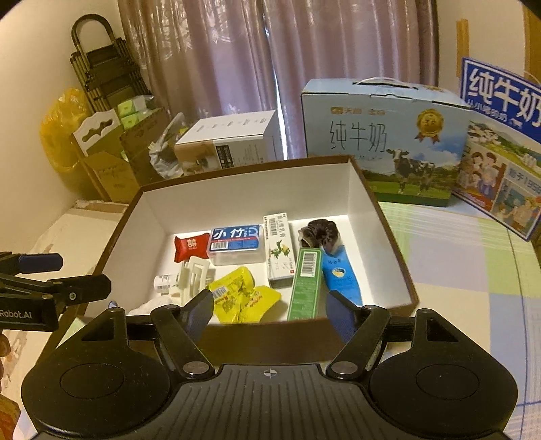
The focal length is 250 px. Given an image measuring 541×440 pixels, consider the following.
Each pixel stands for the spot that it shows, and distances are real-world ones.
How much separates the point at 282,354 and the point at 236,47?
142.4 centimetres

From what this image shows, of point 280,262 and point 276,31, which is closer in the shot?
point 280,262

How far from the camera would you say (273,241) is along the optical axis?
36.5 cm

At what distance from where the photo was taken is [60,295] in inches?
5.23

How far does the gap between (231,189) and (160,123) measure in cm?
97.4

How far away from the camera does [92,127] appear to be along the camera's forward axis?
102.7cm

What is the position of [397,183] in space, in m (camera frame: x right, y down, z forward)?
(0.219, -0.087, 0.389)

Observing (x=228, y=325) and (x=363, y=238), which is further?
(x=363, y=238)

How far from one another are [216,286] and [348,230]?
220 mm

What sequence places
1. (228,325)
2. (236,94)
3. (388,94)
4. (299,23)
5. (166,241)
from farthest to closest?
1. (236,94)
2. (299,23)
3. (166,241)
4. (388,94)
5. (228,325)

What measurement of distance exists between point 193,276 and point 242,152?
0.224 metres

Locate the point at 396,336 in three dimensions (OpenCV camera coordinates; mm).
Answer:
(46, 37, 78)

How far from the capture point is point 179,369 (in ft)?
0.181

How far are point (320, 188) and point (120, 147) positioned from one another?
953 mm

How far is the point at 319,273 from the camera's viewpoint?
28.1 cm

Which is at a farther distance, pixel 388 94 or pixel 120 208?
pixel 120 208

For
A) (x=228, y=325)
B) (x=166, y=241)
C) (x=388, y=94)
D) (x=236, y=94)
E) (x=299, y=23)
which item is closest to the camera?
(x=228, y=325)

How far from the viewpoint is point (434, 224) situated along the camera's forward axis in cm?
36.6

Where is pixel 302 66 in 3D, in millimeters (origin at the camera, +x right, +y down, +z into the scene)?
(167, -853, 1078)

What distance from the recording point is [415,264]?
0.323 metres

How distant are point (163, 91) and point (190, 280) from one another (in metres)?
1.623

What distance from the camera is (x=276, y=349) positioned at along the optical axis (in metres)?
0.216

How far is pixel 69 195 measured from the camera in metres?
1.214
